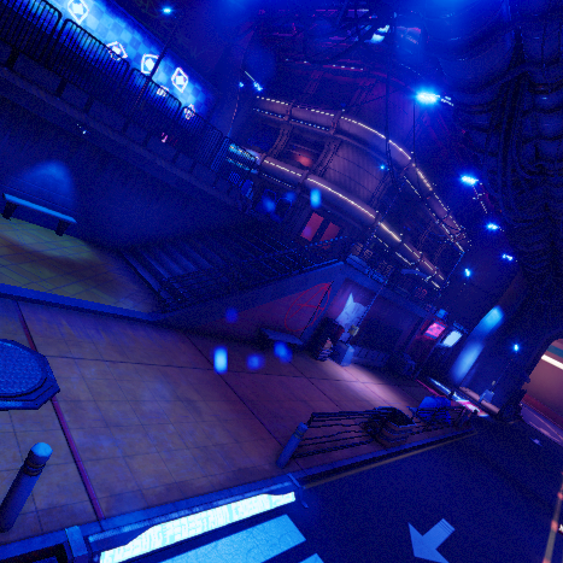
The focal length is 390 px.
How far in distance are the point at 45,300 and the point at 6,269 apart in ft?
5.27

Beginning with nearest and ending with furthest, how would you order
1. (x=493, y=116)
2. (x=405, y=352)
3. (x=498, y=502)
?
(x=493, y=116), (x=498, y=502), (x=405, y=352)

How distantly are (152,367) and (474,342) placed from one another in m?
33.1

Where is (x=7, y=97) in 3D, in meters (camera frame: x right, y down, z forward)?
(-8.85, -5.97, 12.08)

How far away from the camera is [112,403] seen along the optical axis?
7567 mm

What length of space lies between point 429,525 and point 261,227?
1523 cm

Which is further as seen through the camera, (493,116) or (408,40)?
(408,40)

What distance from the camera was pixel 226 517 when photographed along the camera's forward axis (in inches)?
261

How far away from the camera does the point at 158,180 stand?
16.8 m

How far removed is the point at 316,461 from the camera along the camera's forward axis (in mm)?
9818

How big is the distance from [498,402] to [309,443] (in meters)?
35.7

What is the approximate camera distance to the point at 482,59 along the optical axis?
9346 mm

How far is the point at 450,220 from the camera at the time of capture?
35.5 metres

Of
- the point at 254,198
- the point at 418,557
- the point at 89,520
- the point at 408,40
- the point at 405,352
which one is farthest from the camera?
the point at 254,198

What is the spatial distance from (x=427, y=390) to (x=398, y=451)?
16.1 meters

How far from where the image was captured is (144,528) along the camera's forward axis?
5.48m

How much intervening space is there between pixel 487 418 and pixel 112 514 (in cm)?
3194

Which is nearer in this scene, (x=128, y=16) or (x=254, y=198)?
(x=128, y=16)

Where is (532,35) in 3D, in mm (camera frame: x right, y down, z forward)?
(5703, -5618, 8689)

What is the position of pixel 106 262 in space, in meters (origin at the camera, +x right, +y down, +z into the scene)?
(-6.82, -0.78, 14.87)

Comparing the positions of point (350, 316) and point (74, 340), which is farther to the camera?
point (350, 316)

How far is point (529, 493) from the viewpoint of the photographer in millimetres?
18021

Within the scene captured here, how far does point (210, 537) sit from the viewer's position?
20.4 feet
